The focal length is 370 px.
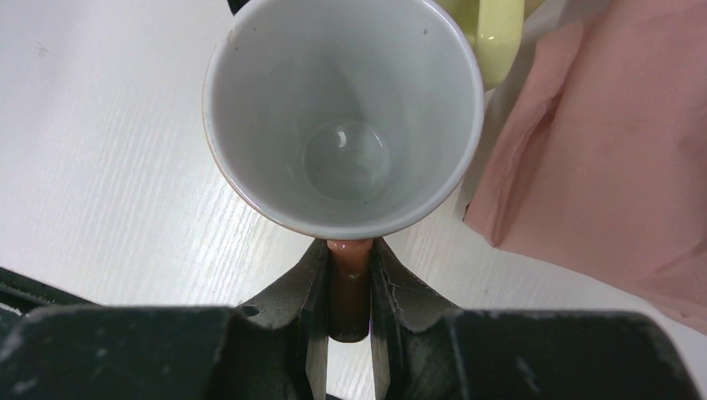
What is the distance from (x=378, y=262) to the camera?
0.109 meters

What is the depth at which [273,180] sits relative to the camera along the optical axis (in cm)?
12.7

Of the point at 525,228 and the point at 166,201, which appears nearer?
the point at 525,228

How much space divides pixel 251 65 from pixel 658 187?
182 millimetres

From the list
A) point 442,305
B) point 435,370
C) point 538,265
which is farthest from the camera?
point 538,265

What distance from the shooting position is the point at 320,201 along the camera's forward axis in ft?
0.506

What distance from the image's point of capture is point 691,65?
0.527 ft

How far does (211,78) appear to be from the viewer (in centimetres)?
10.4

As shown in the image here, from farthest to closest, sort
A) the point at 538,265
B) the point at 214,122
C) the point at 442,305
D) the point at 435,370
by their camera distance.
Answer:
the point at 538,265, the point at 214,122, the point at 442,305, the point at 435,370

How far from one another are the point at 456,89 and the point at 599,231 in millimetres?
115

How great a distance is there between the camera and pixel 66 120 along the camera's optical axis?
23.6cm

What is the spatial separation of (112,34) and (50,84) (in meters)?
0.053

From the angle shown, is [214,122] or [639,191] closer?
[214,122]

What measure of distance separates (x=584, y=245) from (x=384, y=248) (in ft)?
0.379

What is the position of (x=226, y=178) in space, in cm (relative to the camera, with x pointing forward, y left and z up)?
(10.0, 3.4, 0.6)

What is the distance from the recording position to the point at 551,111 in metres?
0.187

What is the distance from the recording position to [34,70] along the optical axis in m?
0.237

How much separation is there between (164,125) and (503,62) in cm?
20.1

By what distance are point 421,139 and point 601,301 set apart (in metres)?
0.168

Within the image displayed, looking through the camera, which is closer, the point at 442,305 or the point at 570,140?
the point at 442,305

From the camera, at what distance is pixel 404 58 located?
12.6 cm

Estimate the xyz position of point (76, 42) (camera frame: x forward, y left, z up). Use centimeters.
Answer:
(23.6, 17.9, 10.2)

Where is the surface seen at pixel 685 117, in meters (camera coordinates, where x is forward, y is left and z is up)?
(0.165, -0.150, 0.038)
